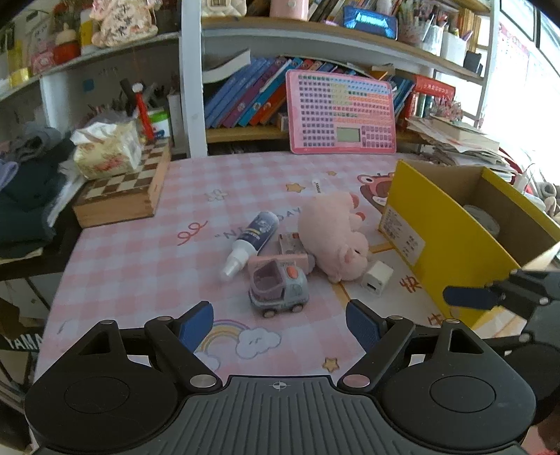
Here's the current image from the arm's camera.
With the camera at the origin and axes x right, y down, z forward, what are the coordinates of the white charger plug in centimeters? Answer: (10.6, 4.0, 27.4)
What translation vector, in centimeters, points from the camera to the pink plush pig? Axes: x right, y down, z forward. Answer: (5.7, -0.8, 28.1)
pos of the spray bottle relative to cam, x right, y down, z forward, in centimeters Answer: (-3.5, -0.2, 30.3)
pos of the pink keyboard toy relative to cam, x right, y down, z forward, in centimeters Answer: (15.2, -32.6, 58.8)
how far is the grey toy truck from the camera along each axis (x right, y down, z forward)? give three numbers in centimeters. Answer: (-0.3, 4.1, 24.3)
